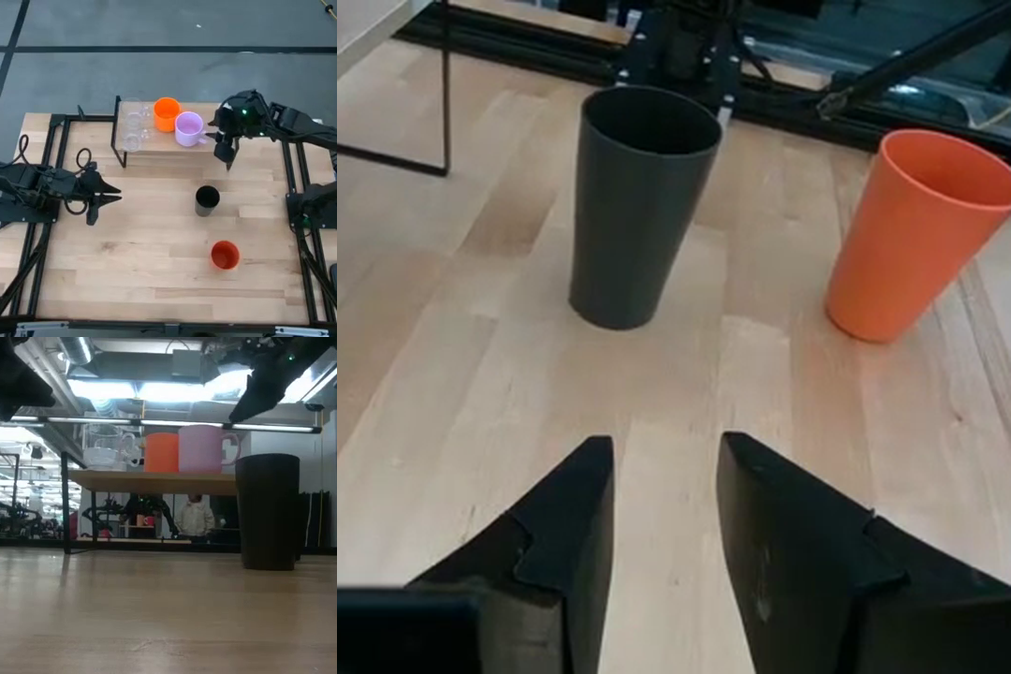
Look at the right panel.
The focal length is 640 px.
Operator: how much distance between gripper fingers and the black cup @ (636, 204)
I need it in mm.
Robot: Approximately 254 mm.
